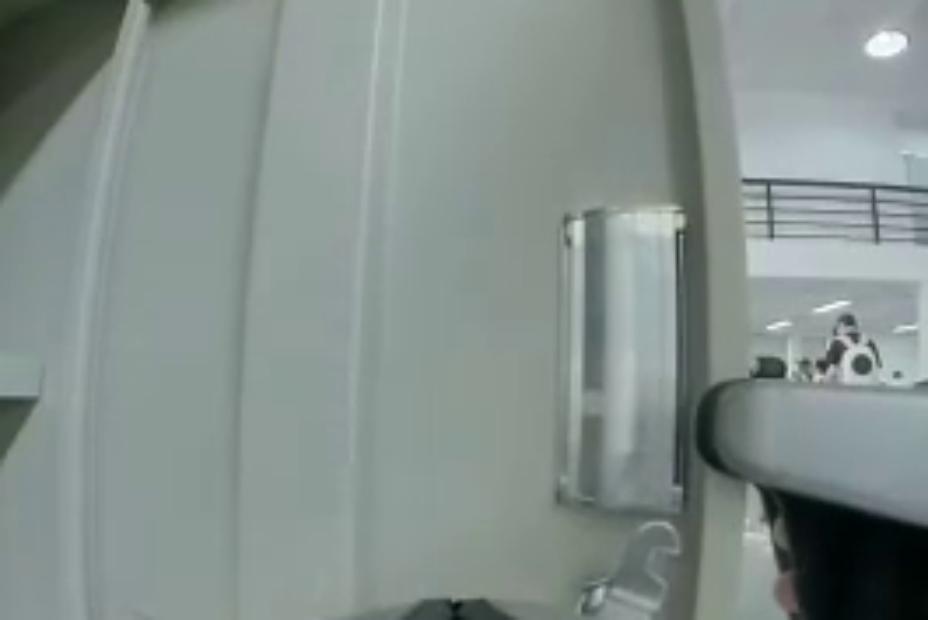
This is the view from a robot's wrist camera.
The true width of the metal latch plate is 0.033 m.
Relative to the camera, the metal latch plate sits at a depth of 0.144 m.
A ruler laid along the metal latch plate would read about 0.087 m.
